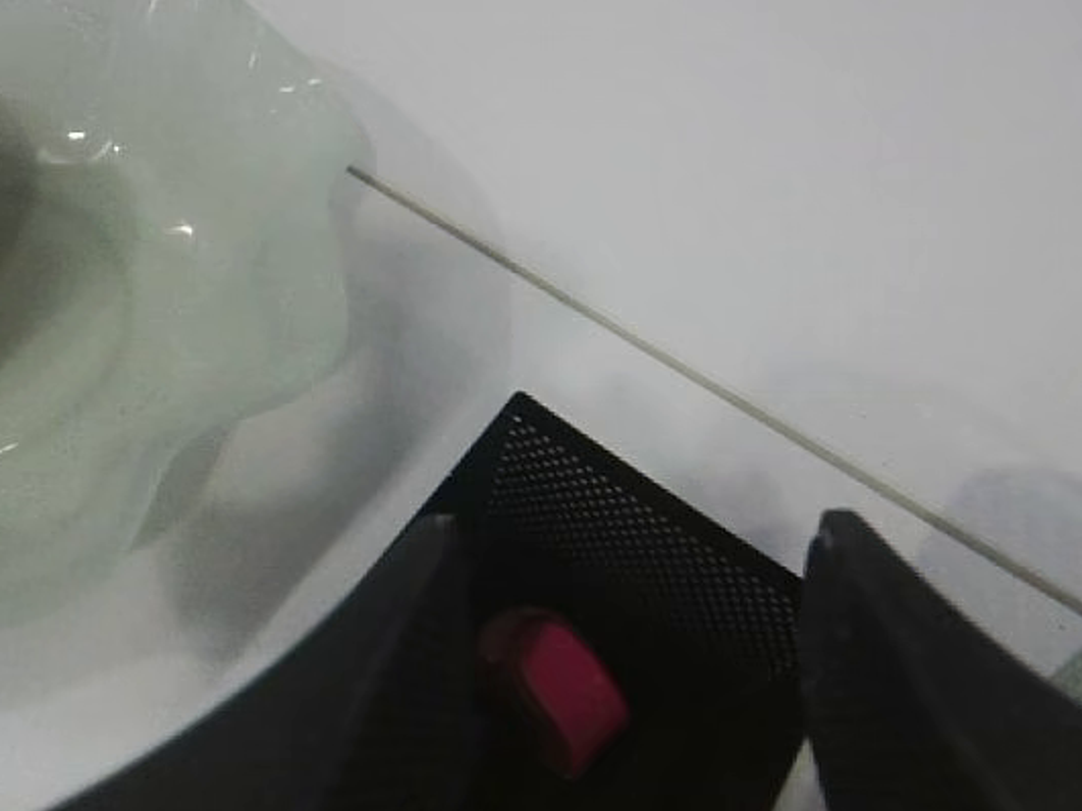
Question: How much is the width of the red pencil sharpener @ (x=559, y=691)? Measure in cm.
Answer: about 2 cm

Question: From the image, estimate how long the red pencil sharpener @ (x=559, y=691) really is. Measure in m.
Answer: about 0.04 m

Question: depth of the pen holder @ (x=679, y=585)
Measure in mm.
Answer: about 187 mm

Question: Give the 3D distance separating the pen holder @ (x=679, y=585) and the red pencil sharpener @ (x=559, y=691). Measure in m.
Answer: about 0.05 m

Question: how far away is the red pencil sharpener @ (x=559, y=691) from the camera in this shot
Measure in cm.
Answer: about 22 cm

